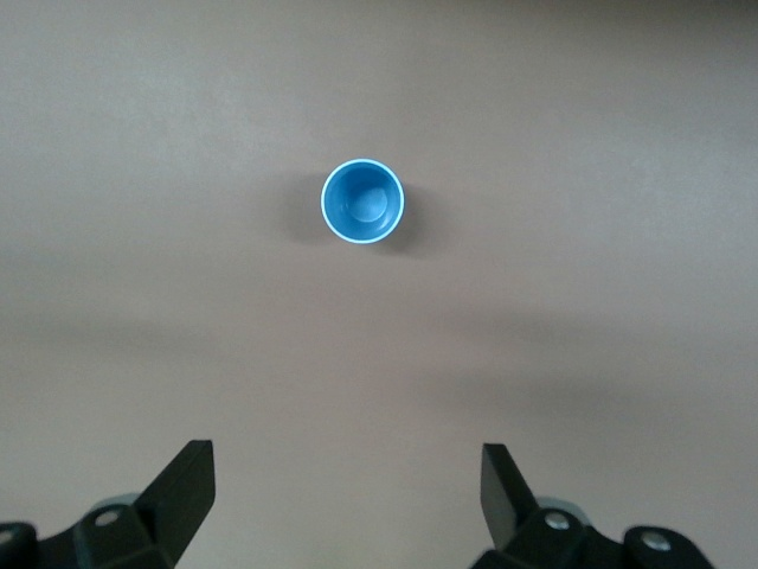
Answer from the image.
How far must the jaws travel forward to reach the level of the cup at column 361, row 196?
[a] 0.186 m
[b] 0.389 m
[b] 0.389 m
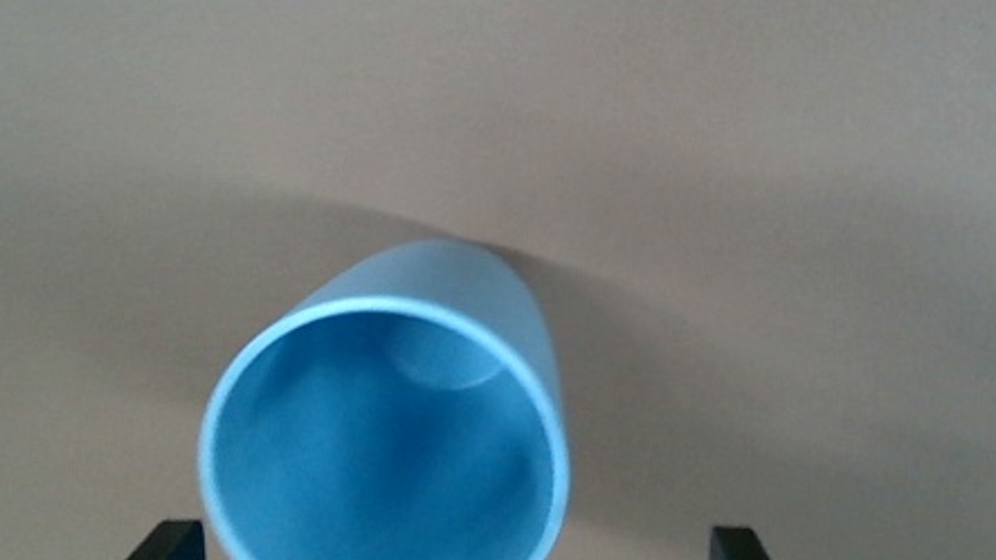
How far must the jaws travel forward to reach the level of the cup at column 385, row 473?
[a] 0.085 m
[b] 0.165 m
[a] 0.085 m
